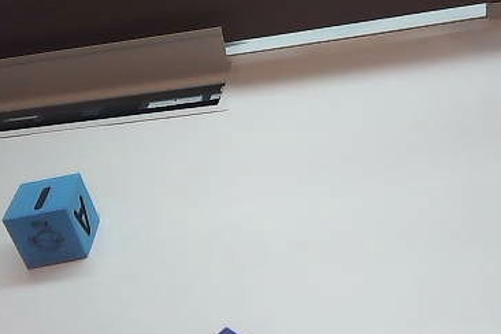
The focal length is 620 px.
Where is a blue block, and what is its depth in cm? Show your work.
Position in the image: (51, 219)
Opposite edges: (7, 229), (96, 212)
Span in pixels = sqrt((96 - 7)**2 + (229 - 212)**2) = 91 px
Physical span ~ 7.1 cm
Distance from the camera = focal length * physical span / span in pixels = 620 * 7.1 / 91 = 48.4 cm
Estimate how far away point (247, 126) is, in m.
0.634
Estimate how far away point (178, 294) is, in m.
0.442
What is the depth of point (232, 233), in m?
0.488
